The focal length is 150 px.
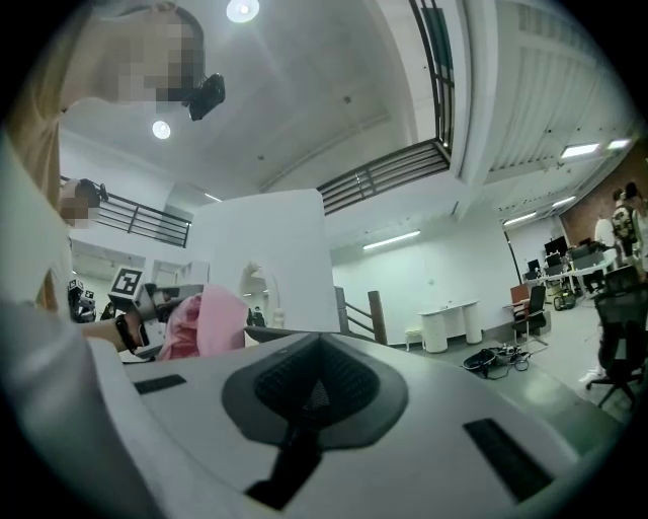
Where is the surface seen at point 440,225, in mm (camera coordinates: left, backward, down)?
(-2674, -2964, -725)

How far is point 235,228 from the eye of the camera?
170.8 cm

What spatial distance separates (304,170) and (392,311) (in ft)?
18.86

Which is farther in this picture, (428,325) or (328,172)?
(328,172)

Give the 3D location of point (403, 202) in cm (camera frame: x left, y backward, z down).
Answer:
(-139.4, -242.2, -96.4)

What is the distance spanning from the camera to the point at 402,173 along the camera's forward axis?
243.9cm

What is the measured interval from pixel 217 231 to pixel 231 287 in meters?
1.09

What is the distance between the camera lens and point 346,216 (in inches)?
115.08

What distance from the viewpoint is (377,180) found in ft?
8.96

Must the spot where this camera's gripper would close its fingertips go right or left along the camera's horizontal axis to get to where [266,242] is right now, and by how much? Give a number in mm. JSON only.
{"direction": "left", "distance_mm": 503}

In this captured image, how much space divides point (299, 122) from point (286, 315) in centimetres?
532.7

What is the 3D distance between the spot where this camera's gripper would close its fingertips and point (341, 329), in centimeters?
97.7

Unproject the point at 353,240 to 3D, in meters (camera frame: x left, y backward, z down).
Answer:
(-0.737, -3.707, -0.406)

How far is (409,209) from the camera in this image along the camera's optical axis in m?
2.52

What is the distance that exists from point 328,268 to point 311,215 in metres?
0.43

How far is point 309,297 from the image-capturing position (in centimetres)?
99.6

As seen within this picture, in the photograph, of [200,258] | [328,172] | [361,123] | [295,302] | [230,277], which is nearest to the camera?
[295,302]

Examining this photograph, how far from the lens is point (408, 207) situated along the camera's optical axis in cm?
248.1

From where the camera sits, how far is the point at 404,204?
2443 mm

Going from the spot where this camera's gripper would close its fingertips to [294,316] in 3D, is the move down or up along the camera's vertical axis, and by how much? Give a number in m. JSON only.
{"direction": "down", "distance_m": 0.359}

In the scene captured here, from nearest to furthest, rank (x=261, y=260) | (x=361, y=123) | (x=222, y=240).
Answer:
(x=261, y=260) → (x=222, y=240) → (x=361, y=123)

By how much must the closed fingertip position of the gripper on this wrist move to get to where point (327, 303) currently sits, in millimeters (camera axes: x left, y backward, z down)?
(-30, -838, 241)

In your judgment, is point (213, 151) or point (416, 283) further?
point (213, 151)

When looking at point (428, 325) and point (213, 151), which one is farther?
point (213, 151)

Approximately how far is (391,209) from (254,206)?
7.373 feet

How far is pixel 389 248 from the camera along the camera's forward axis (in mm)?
3485

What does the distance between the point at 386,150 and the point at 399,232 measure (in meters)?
3.80
